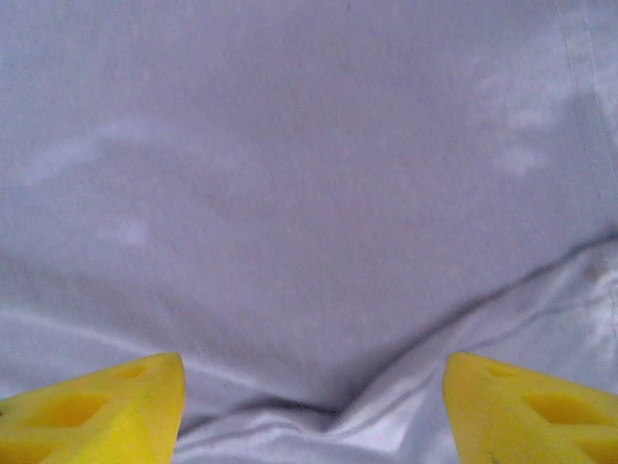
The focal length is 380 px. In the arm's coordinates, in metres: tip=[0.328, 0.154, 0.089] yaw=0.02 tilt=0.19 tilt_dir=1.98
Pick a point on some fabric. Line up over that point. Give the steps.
Fabric: pixel (301, 195)
Going straight down, the gripper lands at: (326, 262)
Gap right in the image: about -0.010 m
Gap up in the image: about 0.029 m
Image right, in the arm's axes = (cos(yaw), sin(yaw)) = (cos(0.02), sin(0.02)) = (1.000, 0.020)
Image up, in the arm's axes = (-sin(yaw), cos(yaw)) = (-0.020, 1.000)
Move = gap right * image right + gap up * image up = -0.010 * (1.000, 0.020) + 0.029 * (-0.020, 1.000) = (-0.011, 0.029) m
Goal = tip + move = (0.328, 0.154) + (-0.011, 0.029) = (0.317, 0.183) m
Length of the move = sqrt((-0.011)^2 + 0.029^2) = 0.031 m
Already lined up (within 0.02 m)? 0.031 >= 0.02, so no
